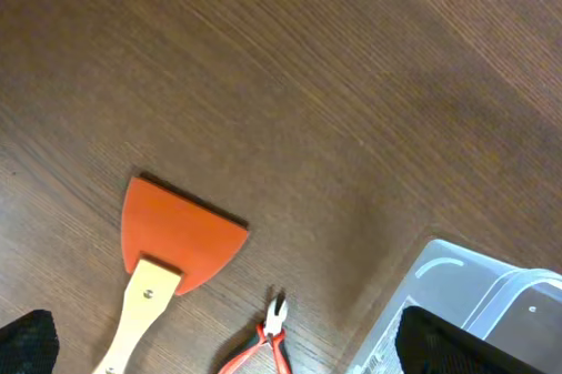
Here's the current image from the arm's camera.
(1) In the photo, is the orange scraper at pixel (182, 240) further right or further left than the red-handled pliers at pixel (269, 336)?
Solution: left
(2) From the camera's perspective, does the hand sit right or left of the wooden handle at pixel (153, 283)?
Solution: right
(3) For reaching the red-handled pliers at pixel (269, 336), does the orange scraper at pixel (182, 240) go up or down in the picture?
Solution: down
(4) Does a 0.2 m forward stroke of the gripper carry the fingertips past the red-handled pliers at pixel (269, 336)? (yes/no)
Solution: yes
